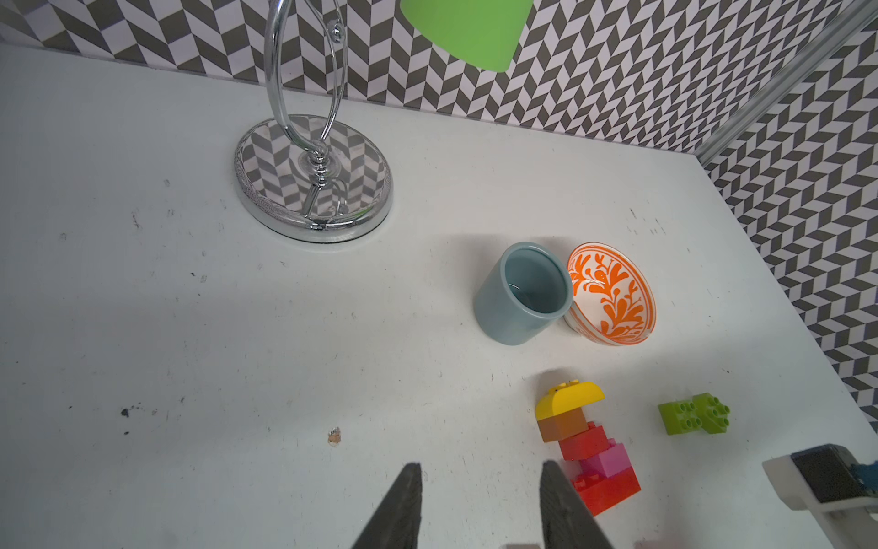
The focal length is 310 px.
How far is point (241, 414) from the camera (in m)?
0.224
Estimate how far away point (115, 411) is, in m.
0.202
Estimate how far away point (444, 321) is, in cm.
31.2
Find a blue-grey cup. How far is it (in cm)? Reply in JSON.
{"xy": [532, 284], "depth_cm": 32.7}
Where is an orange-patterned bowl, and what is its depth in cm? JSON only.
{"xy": [611, 313], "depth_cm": 37.3}
